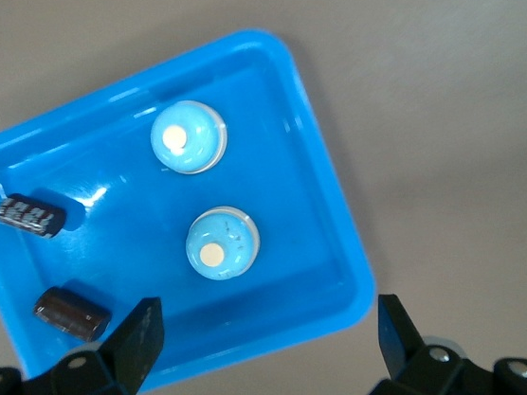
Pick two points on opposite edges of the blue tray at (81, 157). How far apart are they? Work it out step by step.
Real span ≈ 26.0 cm
Edge pixels: (109, 87), (213, 368)
Apparent span = sqrt((213 - 109)^2 + (368 - 87)^2) = 300 px
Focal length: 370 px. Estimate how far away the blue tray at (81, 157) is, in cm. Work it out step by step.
Depth = focal length * real span / apparent span = 370 * 26.0 / 300 = 32.1 cm
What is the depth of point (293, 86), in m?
0.297
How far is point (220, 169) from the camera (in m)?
0.338
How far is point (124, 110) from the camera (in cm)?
32.9
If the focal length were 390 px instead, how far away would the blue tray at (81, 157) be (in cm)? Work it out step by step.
Depth = focal length * real span / apparent span = 390 * 26.0 / 300 = 33.8 cm
